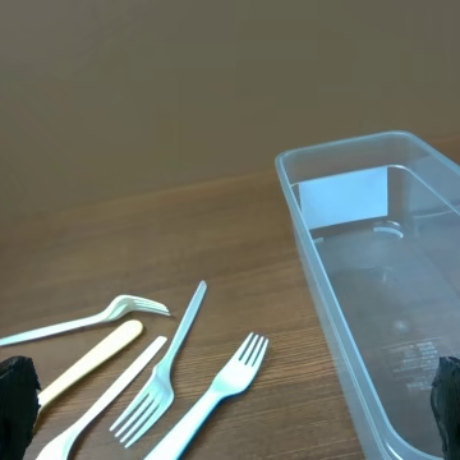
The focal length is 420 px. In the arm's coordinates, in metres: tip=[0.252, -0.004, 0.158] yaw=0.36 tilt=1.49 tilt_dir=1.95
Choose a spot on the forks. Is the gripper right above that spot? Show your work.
Forks: pixel (210, 396)
Where the gripper would land: below the picture
Gap right in the picture ~ -0.048 m
Gap up in the picture ~ 0.127 m
Picture right, in the arm's axes = (cos(yaw), sin(yaw)) = (cos(0.36), sin(0.36)) = (0.936, 0.352)
Picture up, in the arm's axes = (-sin(yaw), cos(yaw)) = (-0.352, 0.936)
Move = gap right * picture right + gap up * picture up = -0.048 * (0.936, 0.352) + 0.127 * (-0.352, 0.936) = (-0.090, 0.102) m
Target = tip + move = (0.252, -0.004) + (-0.090, 0.102) = (0.162, 0.098) m
Length of the move = sqrt((-0.090)**2 + 0.102**2) = 0.136 m
Lined up (within 0.02 m)? 0.136 >= 0.02, so no
